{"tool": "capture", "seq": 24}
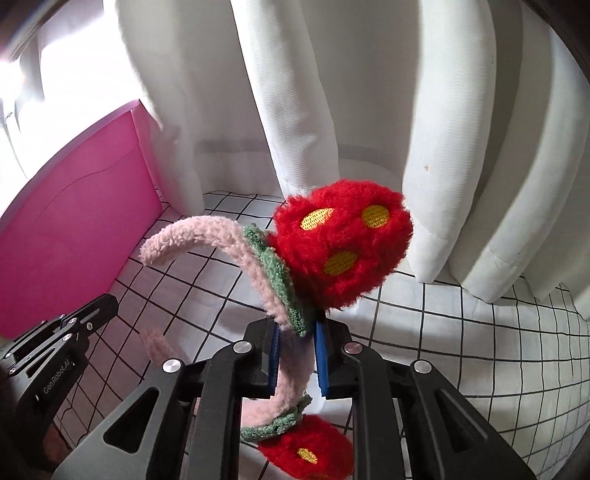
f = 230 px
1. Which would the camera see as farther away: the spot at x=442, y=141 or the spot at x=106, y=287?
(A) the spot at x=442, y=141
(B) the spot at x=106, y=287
(B) the spot at x=106, y=287
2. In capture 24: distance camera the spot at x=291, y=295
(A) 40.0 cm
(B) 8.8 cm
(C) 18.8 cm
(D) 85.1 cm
(B) 8.8 cm
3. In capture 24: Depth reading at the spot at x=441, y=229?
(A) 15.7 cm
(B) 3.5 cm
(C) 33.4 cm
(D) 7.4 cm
(A) 15.7 cm
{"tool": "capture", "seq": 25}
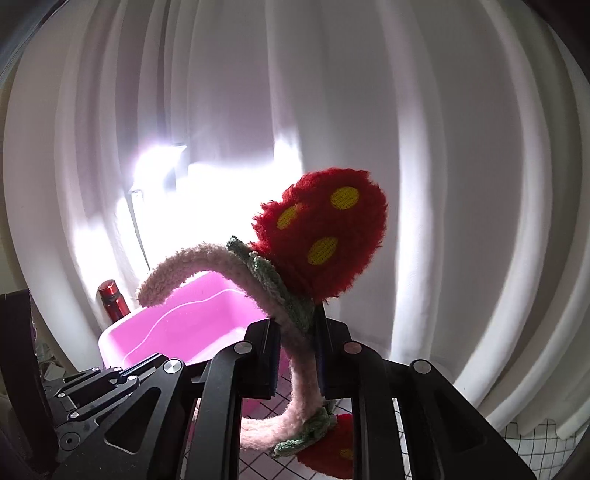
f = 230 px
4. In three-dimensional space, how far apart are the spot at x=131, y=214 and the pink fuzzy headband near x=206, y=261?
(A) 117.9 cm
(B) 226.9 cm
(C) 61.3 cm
(C) 61.3 cm
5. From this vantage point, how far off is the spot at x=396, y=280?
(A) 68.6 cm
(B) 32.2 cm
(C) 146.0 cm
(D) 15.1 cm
(B) 32.2 cm
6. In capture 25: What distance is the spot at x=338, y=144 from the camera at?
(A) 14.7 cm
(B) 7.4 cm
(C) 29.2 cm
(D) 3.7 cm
(C) 29.2 cm
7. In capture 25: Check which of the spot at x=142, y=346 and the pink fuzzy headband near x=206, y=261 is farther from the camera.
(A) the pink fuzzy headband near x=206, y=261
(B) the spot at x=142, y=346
(B) the spot at x=142, y=346
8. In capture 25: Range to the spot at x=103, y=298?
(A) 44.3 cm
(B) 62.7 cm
(A) 44.3 cm
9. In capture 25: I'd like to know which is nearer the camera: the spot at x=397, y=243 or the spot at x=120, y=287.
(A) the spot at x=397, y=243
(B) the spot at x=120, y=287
(A) the spot at x=397, y=243
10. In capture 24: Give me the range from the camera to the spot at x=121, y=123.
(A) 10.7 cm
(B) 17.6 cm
(B) 17.6 cm
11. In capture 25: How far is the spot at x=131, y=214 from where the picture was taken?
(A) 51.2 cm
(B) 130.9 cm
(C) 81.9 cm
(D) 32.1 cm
(A) 51.2 cm
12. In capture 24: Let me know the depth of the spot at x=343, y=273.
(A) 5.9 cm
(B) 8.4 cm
(B) 8.4 cm
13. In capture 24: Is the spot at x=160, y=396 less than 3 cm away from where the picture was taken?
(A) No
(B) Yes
(A) No
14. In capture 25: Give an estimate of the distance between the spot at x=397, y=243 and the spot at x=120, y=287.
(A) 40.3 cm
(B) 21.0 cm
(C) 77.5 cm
(C) 77.5 cm
